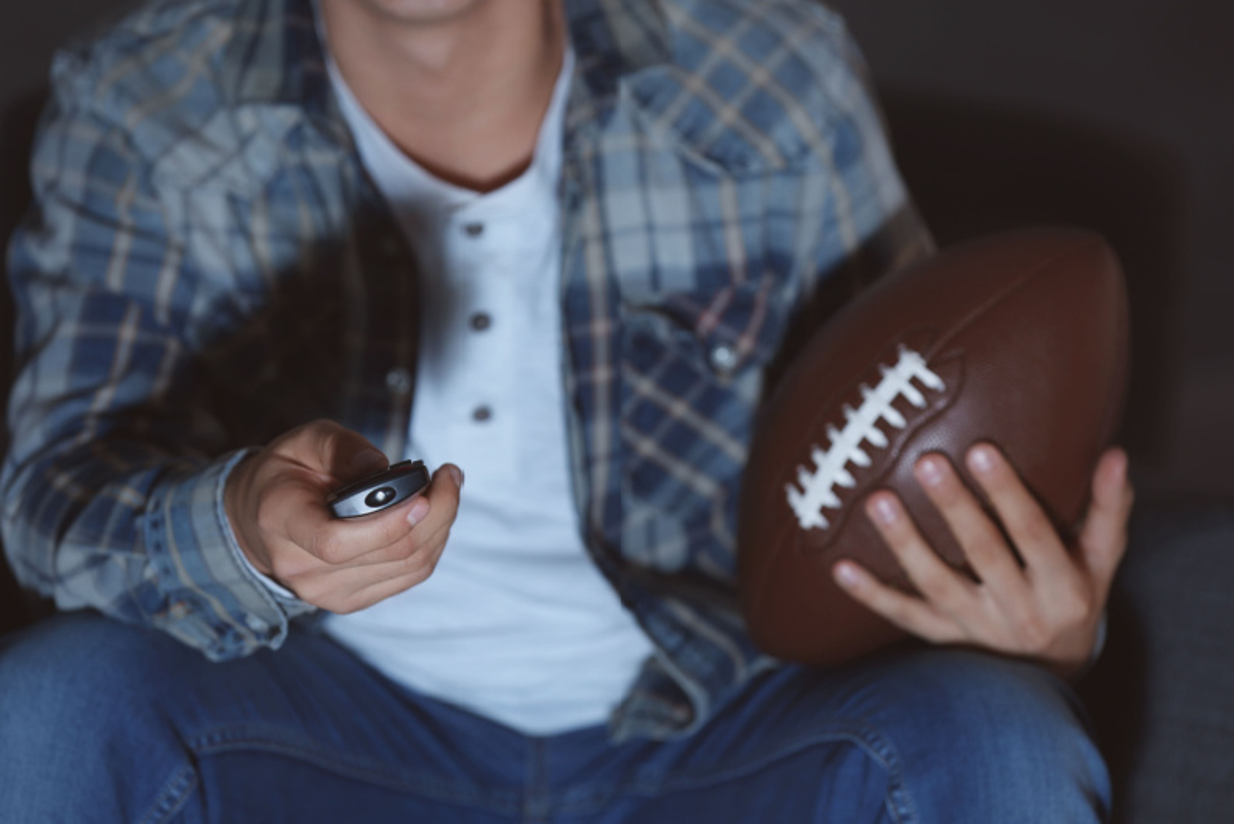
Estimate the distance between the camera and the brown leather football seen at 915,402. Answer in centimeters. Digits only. 99.6
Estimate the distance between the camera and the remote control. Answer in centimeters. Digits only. 82.7
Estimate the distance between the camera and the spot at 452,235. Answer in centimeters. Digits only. 117.1
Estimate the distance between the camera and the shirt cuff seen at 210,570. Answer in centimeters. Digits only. 99.8
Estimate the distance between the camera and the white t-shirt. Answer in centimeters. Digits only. 115.5
